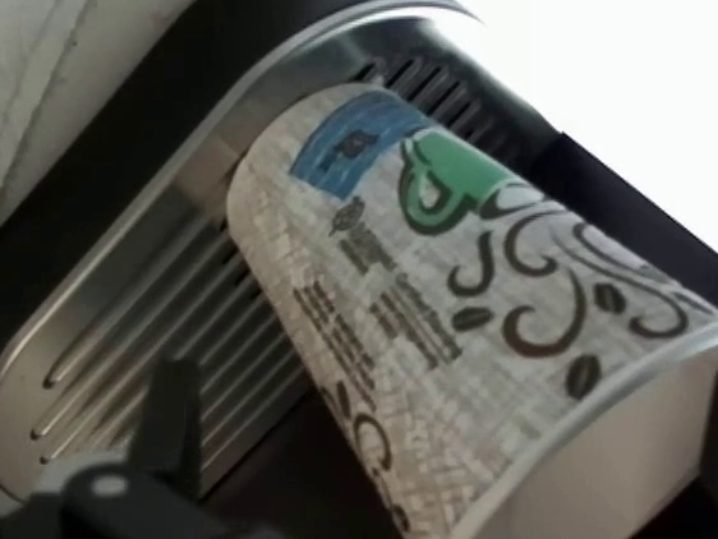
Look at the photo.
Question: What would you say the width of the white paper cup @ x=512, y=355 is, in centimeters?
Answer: 7

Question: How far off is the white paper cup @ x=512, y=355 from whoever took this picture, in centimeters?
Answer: 17

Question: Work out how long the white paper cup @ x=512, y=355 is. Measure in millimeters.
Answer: 122

